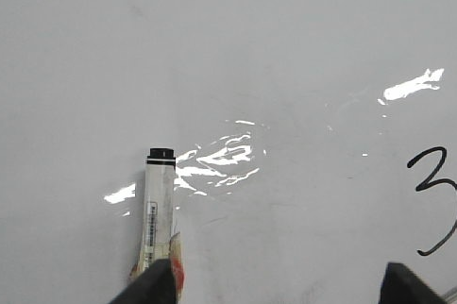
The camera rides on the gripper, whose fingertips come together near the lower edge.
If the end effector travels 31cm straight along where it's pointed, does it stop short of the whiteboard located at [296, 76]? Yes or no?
No.

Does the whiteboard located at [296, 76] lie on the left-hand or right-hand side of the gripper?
Right, that's it.

